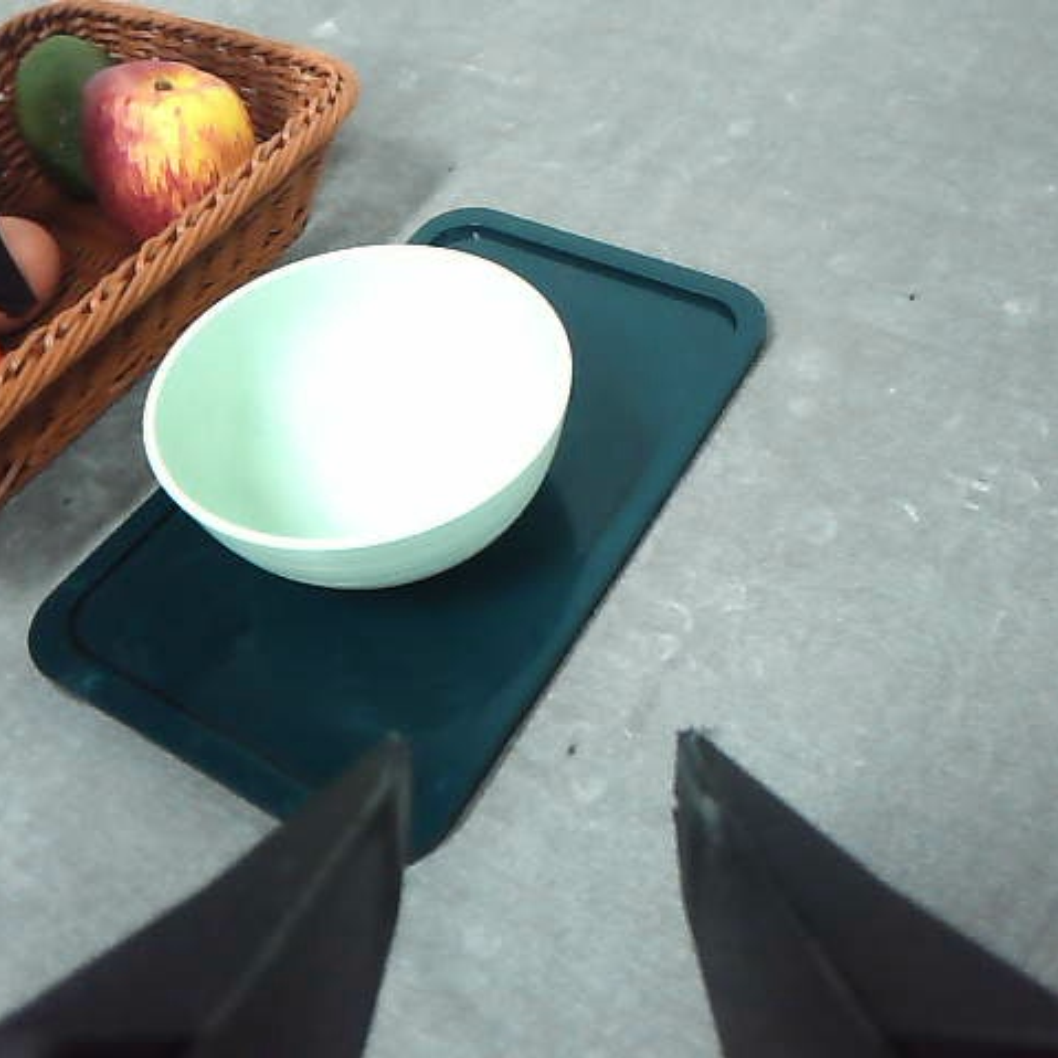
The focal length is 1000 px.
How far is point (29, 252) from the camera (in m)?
0.40
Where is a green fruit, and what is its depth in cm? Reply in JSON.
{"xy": [60, 65], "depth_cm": 44.1}
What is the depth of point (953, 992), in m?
0.07
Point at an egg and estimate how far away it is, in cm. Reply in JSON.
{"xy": [29, 244], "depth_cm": 40.2}
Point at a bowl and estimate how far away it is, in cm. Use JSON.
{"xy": [354, 418], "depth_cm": 36.7}
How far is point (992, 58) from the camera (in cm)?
50.8
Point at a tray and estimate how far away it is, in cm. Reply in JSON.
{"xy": [257, 674], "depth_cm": 32.1}
